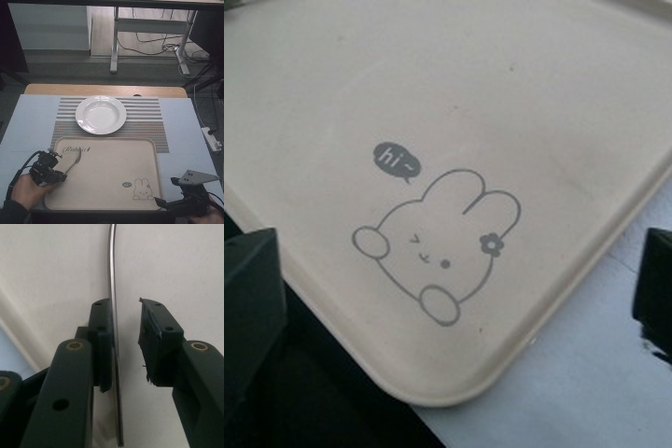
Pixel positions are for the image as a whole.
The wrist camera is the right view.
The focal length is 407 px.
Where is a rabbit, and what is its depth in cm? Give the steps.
Location: (437, 247)
Endpoints: (397, 284), (485, 191)
Span in the image = √((485 − 397)² + (284 − 191)²) = 128 px
Physical span ≈ 6.5 cm
Distance = focal length × physical span / span in the image = 407 × 6.5 / 128 = 20.7 cm
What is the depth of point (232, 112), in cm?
26.4
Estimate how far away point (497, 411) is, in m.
0.160
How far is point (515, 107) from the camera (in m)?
0.232
